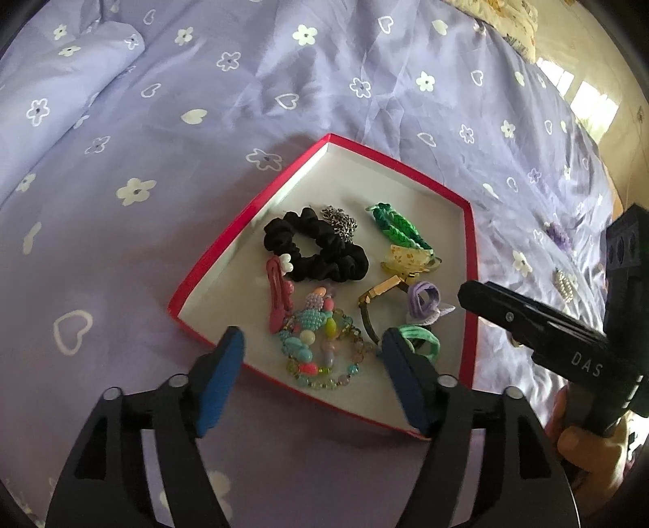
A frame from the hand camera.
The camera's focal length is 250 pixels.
the camera and the lilac flowered sheet near (162, 122) more than 140 mm apart? Answer in JSON.
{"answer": true}

What distance separates the spot at pixel (475, 235) from the black scrunchie near (316, 247)? Report lengths in mm. Answer in JSON.
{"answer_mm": 182}

The spot at pixel (198, 192) vs the pink hair clip near (277, 296): is the first one farther from the camera? Answer in JSON.
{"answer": true}

